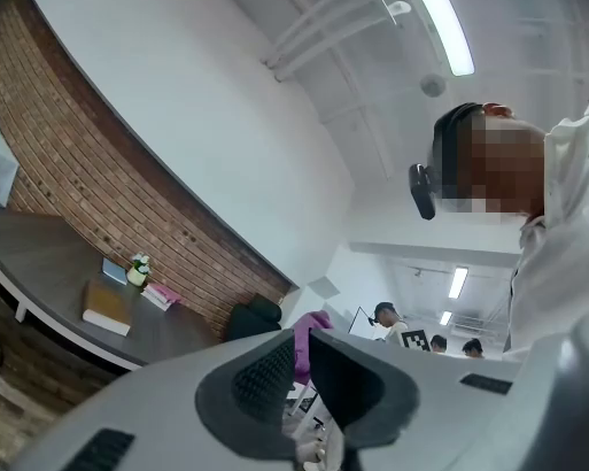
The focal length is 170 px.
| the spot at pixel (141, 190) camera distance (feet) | 2.9 |
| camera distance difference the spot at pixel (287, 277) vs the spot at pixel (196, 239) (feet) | 1.4 |
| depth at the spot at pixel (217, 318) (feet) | 4.2 |
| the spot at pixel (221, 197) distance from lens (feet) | 3.8 |
